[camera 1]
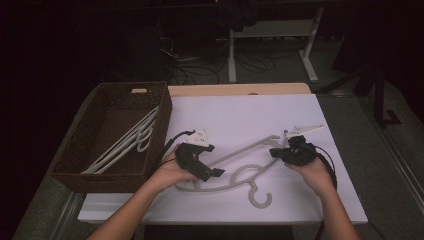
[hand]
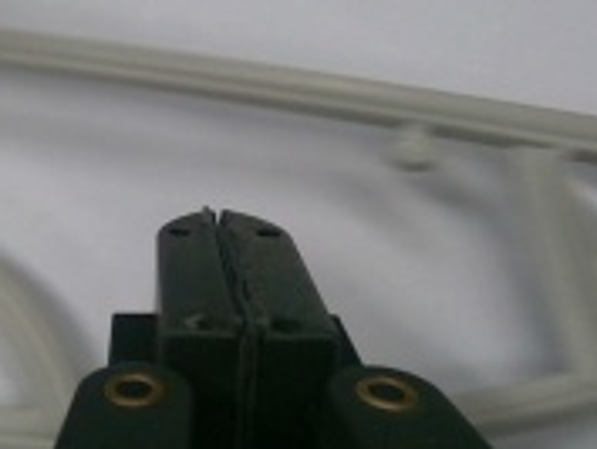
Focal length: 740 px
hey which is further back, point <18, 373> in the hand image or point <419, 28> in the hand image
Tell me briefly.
Point <419, 28> in the hand image is the more distant one.

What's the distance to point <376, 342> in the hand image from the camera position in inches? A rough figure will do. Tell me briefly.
It's about 7 inches away.

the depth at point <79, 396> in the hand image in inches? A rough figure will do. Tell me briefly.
The depth is 3 inches.

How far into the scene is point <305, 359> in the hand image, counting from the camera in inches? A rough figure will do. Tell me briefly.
The camera is 3 inches from point <305, 359> in the hand image.

